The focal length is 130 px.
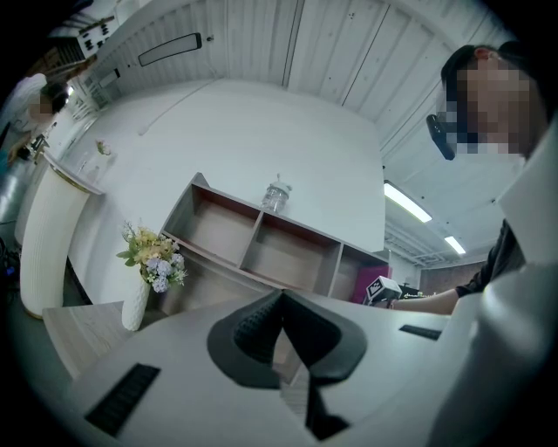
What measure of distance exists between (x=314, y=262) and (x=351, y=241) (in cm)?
23.0

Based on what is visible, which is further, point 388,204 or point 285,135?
point 388,204

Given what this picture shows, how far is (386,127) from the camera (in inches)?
43.41

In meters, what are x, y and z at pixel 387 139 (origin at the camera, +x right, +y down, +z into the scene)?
(1.383, -1.093, 1.225)

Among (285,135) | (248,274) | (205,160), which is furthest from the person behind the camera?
(285,135)

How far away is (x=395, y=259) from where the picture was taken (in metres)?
3.485

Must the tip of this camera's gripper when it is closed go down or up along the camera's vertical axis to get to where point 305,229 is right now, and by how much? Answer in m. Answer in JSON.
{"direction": "up", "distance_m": 0.036}

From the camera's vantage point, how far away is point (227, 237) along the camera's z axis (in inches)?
20.60

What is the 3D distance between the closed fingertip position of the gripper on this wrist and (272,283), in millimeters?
301

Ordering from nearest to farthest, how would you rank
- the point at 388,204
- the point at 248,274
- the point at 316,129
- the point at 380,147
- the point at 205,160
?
1. the point at 248,274
2. the point at 205,160
3. the point at 316,129
4. the point at 380,147
5. the point at 388,204

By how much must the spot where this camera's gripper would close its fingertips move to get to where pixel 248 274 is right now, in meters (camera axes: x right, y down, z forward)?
(-0.102, 0.100, 0.269)

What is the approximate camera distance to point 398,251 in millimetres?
3210

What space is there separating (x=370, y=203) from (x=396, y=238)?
11.545 feet

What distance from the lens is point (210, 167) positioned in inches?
24.60

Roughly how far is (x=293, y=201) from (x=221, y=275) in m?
0.457

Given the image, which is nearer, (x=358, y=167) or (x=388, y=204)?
(x=358, y=167)

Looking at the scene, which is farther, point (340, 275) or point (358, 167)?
point (358, 167)

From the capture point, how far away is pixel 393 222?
2464mm

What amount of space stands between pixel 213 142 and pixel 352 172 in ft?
2.939

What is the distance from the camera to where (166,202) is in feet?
1.756

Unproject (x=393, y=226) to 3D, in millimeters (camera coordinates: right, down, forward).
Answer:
(2608, 52, 2455)

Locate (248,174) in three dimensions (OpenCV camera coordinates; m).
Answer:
(-0.162, -0.257, 0.638)

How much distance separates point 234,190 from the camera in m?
0.600

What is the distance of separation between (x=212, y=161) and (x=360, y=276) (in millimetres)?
954

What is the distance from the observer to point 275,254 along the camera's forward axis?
1.762 ft

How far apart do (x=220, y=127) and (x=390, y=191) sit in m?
2.010

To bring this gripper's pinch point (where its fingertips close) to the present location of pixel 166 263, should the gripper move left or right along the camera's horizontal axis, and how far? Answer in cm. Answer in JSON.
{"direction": "left", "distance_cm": 32.4}
